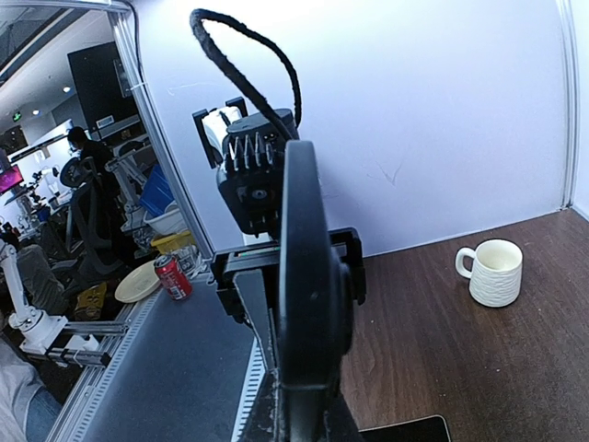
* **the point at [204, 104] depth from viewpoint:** 0.623 metres
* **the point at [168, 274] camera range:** 0.716 metres
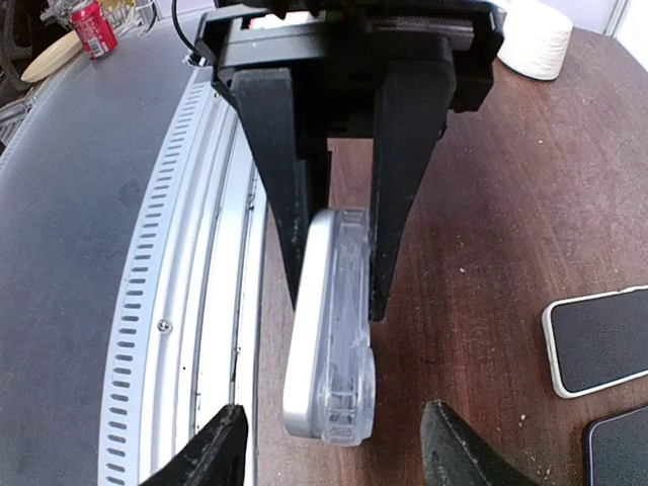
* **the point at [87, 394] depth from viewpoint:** 0.212 metres
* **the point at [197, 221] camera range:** 0.287 metres
